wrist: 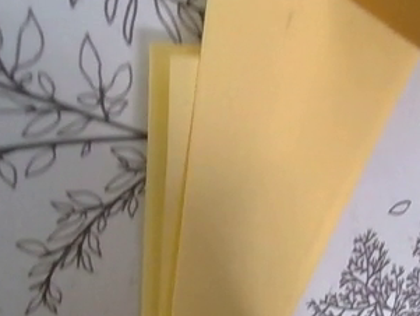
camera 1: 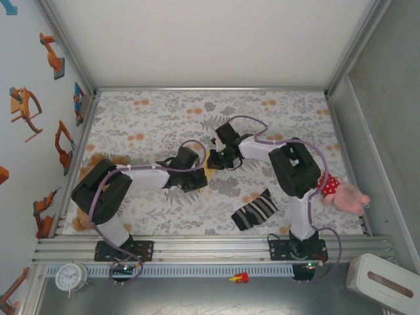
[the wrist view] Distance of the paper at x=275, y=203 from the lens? About 3.5 in
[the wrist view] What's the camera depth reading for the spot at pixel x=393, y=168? About 4.0 in
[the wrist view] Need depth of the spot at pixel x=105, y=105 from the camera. About 2.9 in
